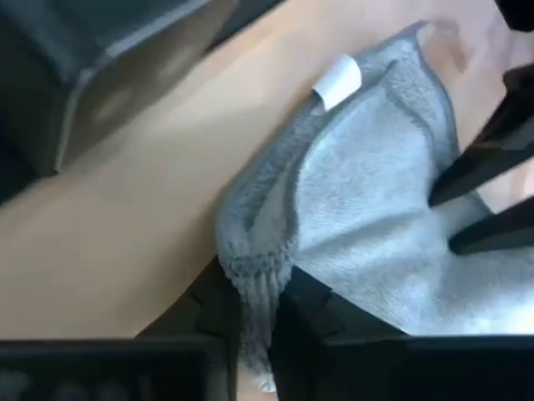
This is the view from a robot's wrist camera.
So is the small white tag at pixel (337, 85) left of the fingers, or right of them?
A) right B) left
A
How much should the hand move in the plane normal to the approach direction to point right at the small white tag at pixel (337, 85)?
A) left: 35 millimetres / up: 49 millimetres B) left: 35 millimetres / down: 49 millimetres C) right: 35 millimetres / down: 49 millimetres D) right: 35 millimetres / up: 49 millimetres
D
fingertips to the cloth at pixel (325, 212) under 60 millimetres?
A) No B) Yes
B
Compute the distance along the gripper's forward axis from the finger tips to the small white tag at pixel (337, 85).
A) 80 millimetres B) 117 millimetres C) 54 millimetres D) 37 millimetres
C
